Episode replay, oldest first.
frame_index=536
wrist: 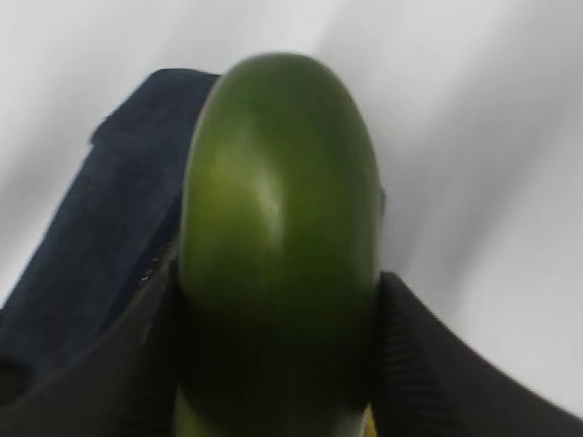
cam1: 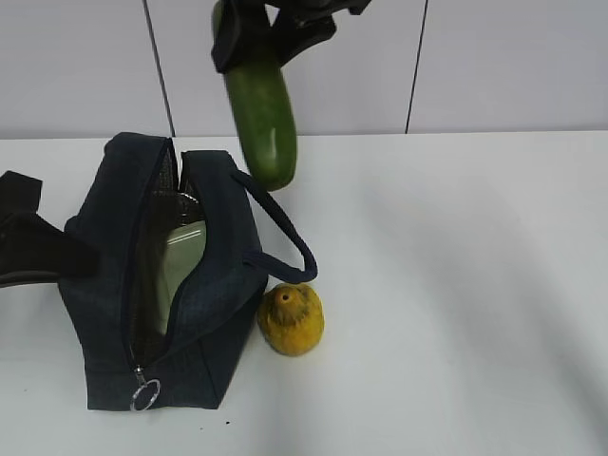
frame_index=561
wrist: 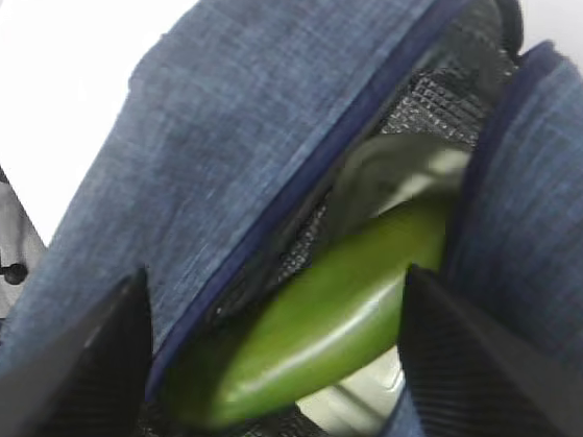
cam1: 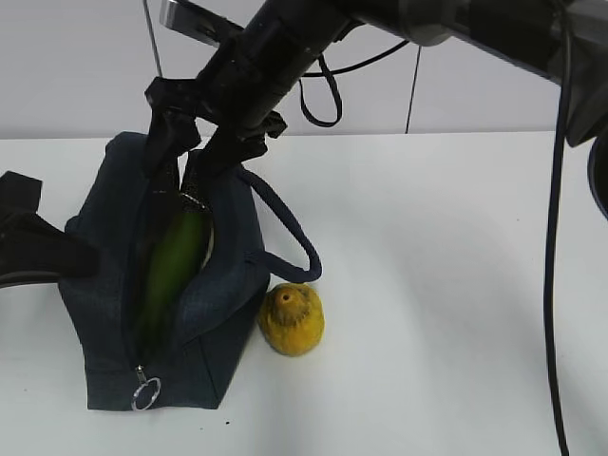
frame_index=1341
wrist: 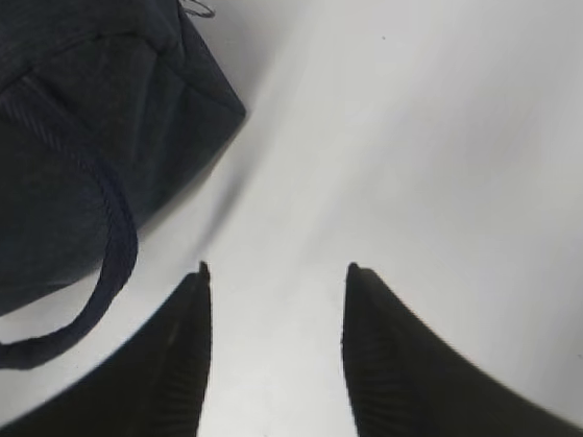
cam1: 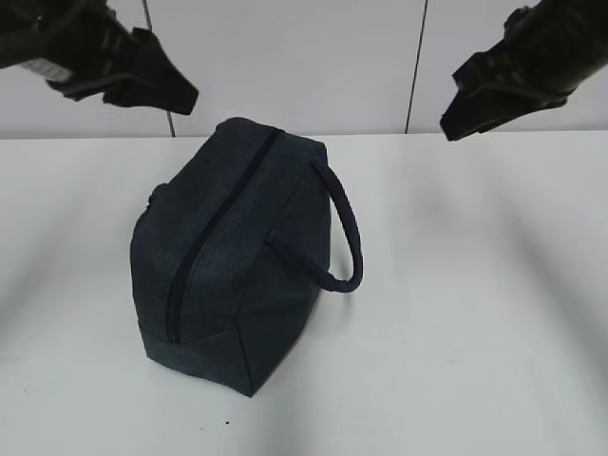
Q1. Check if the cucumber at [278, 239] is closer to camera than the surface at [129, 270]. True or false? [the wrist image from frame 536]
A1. True

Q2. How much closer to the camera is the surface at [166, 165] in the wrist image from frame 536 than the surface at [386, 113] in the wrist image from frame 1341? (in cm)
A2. 10.5 centimeters

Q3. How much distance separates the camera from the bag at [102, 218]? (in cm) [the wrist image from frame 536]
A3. About 23.8 centimeters

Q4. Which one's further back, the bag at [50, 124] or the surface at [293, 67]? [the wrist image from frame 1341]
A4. The surface at [293, 67]

